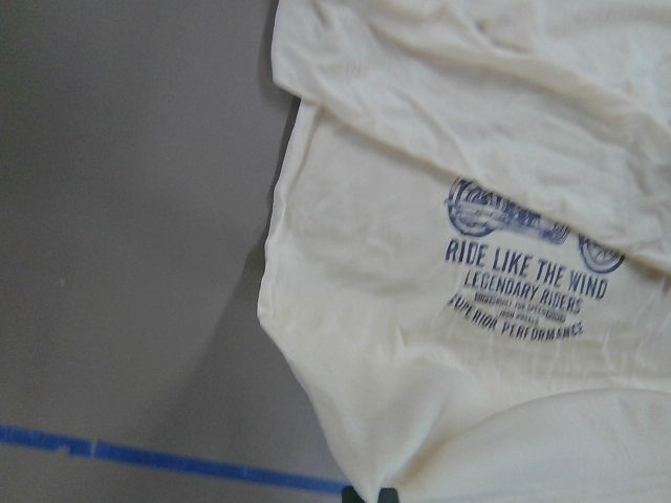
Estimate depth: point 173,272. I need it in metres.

0.308 metres

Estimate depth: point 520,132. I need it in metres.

0.370 metres

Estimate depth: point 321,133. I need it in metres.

0.326 metres

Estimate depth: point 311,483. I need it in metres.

0.348 metres

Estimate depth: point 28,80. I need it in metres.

0.278 metres

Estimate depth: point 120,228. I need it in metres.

0.297 metres

